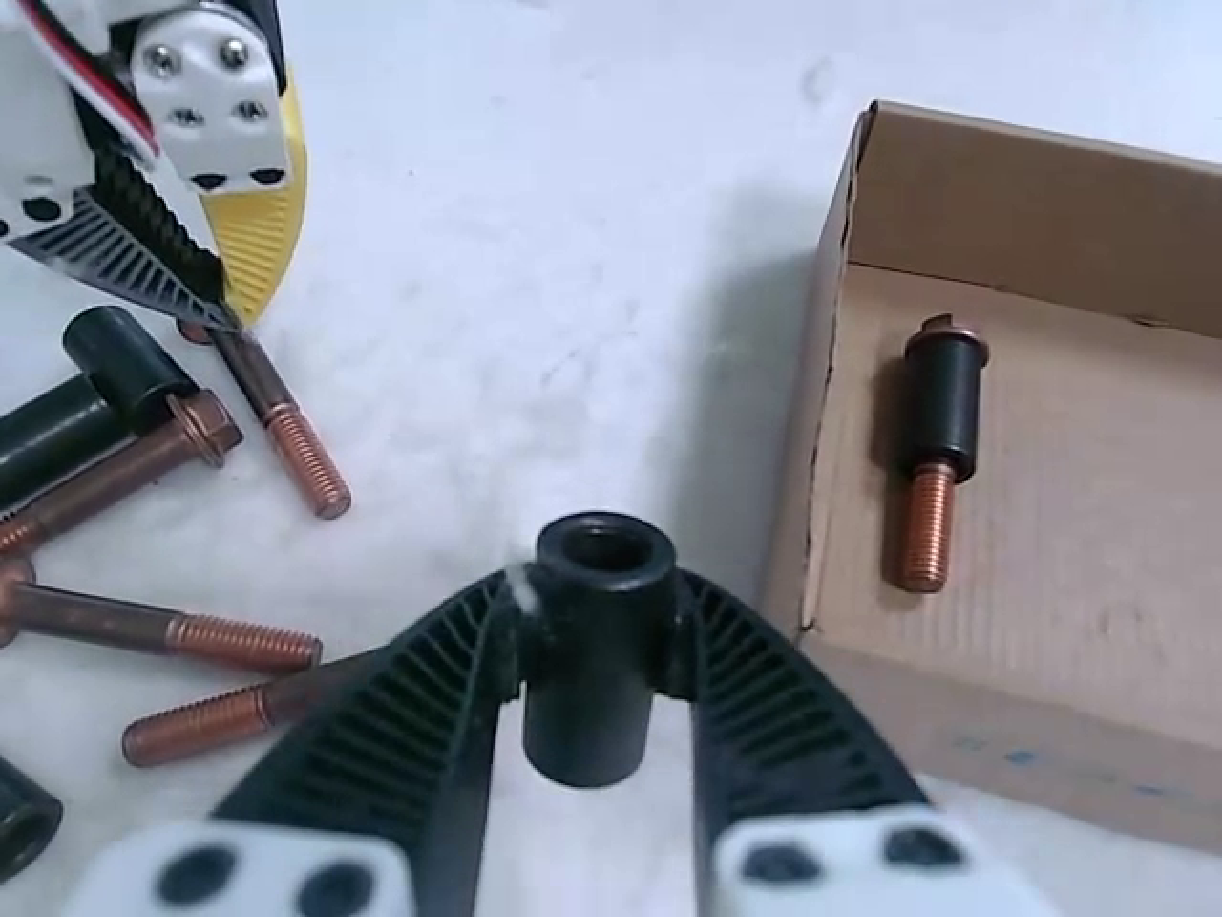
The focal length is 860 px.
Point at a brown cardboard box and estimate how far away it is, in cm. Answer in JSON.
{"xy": [1054, 682], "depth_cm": 18.9}
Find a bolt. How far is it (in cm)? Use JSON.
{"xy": [210, 725], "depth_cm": 16.8}
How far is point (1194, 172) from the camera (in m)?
0.20
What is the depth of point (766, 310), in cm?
24.6
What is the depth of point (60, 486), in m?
0.20
